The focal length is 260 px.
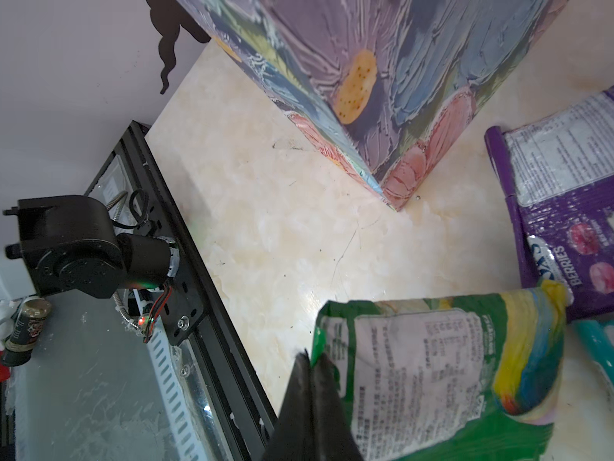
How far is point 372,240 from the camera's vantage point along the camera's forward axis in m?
0.24

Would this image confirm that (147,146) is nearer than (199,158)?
No

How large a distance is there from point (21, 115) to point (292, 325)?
1.781 ft

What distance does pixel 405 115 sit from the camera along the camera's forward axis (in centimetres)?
13.9

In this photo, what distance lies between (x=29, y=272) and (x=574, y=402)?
415 millimetres

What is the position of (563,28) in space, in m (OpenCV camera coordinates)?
(0.203, -0.149, 0.194)

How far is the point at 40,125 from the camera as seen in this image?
43.8cm

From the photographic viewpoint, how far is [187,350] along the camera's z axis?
316 millimetres

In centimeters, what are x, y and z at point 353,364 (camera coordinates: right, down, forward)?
(1.6, 4.2, 8.9)

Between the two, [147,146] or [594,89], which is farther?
[147,146]

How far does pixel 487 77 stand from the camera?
18.3 centimetres

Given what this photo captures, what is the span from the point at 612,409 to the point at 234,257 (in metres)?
0.32

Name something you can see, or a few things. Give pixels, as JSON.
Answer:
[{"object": "green packet", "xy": [431, 367]}]

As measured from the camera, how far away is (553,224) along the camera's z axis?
162mm

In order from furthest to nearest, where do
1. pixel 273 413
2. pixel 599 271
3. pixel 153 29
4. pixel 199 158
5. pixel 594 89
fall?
pixel 153 29, pixel 199 158, pixel 273 413, pixel 594 89, pixel 599 271

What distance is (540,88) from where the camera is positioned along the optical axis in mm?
195

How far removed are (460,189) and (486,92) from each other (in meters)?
0.07

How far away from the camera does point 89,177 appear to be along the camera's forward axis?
1.755 ft
